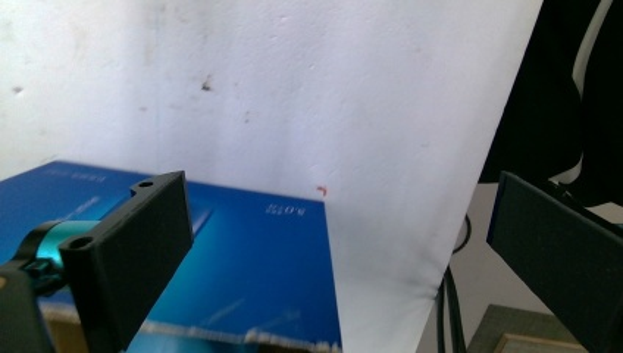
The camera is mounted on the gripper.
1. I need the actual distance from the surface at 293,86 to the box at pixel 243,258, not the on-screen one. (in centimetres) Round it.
15 cm
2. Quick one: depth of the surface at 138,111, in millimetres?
277 mm
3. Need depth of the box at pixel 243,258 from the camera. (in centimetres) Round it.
21 cm
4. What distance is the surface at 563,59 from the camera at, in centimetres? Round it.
32 cm
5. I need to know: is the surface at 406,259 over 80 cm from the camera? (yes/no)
no
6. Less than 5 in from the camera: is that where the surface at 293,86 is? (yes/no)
no
